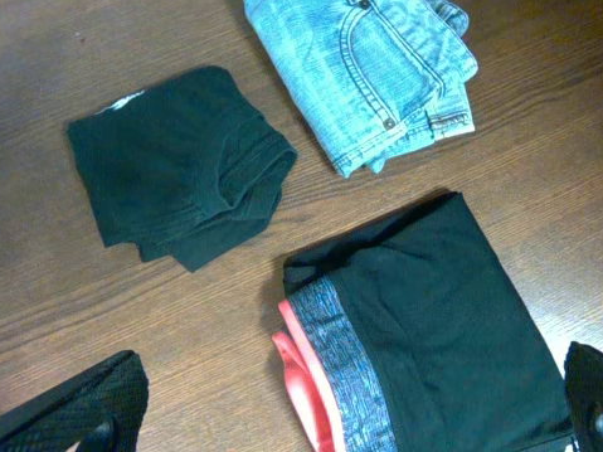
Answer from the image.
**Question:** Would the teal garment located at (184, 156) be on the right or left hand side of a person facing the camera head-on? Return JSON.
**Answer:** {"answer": "right"}

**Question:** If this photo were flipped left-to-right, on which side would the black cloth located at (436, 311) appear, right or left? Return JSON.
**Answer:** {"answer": "left"}

